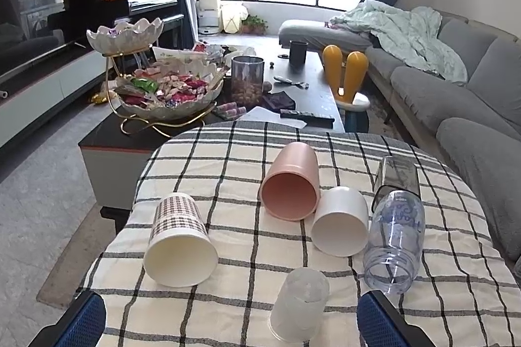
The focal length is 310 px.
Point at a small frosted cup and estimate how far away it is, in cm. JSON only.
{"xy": [300, 304], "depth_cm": 23.7}
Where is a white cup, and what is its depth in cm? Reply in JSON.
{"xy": [339, 220], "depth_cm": 31.8}
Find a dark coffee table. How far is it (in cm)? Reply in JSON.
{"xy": [300, 107], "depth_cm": 88.5}
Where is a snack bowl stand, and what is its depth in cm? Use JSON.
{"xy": [165, 87], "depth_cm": 73.9}
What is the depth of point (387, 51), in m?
1.75
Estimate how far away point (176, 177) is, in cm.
45.6
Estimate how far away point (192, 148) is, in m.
0.52
